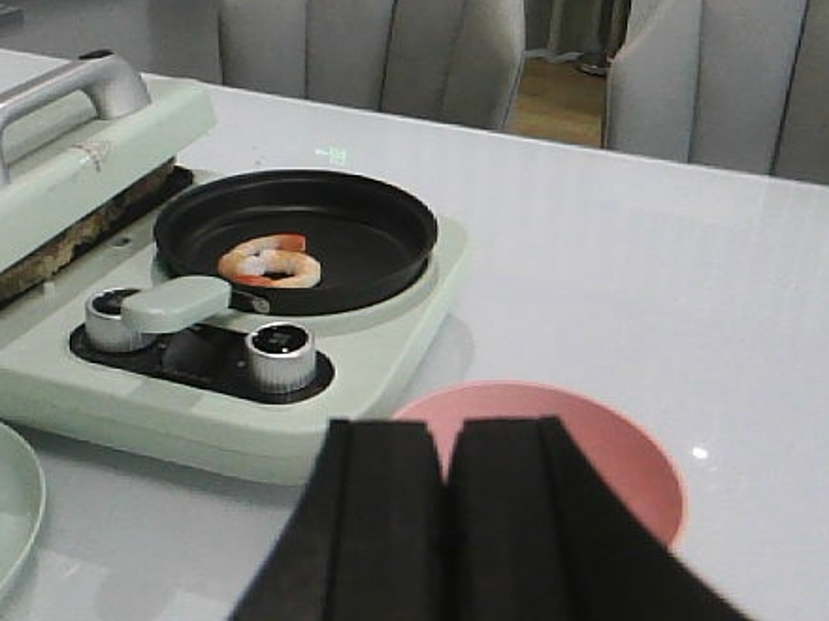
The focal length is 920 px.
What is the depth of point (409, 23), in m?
1.410
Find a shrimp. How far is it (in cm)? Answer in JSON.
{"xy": [272, 260], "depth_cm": 52.9}
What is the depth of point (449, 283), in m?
0.542
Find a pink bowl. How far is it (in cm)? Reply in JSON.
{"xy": [628, 458], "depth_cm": 43.9}
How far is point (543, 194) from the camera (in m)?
0.806
